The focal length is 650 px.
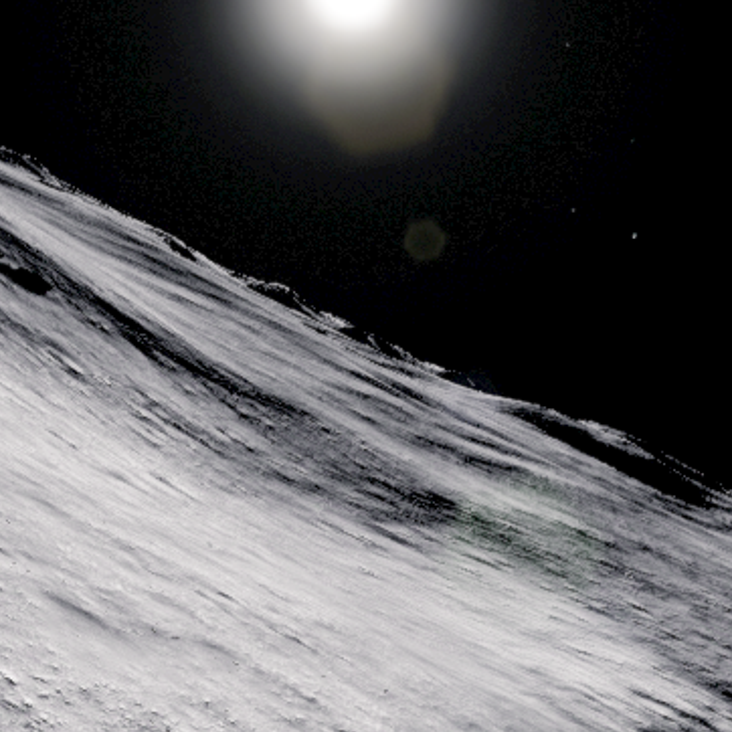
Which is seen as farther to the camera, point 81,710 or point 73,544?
point 73,544

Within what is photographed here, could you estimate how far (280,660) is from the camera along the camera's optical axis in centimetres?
955

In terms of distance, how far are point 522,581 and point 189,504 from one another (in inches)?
824

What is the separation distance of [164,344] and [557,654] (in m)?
32.7

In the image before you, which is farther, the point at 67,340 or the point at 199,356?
the point at 199,356

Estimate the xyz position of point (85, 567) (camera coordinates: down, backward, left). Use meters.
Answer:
(2.55, -9.13, 3.53)

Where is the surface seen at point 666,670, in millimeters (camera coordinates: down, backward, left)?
(13573, -28761, -13539)

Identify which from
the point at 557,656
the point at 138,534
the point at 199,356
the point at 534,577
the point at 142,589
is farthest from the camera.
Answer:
the point at 199,356

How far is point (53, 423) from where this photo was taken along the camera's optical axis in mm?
18877

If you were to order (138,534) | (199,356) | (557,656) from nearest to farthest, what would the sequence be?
(138,534) < (557,656) < (199,356)

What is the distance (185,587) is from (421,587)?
1544 centimetres

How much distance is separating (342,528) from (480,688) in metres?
15.1

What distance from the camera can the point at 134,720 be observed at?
604 centimetres

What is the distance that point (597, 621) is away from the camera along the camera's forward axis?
3213cm

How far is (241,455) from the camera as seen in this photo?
3287 centimetres

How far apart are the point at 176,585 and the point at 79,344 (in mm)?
26362

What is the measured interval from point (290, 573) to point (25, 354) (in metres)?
15.6

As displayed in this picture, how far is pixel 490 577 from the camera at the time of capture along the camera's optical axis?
31937 millimetres

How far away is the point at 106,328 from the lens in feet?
131

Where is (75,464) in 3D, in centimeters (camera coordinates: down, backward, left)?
(217, -1598, 649)

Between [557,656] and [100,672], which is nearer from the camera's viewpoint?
[100,672]

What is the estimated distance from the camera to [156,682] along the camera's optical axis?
6955 mm

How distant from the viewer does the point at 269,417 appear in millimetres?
43969
